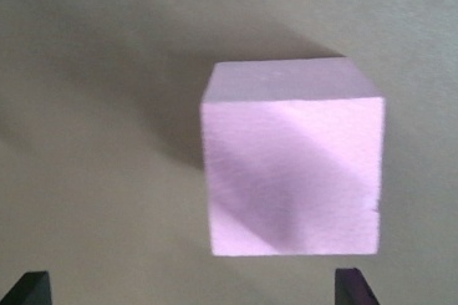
From the hand's current position, the pink block at <293, 128> is to the right.
The camera is separated from the pink block at <293, 128> by 0.157 m.
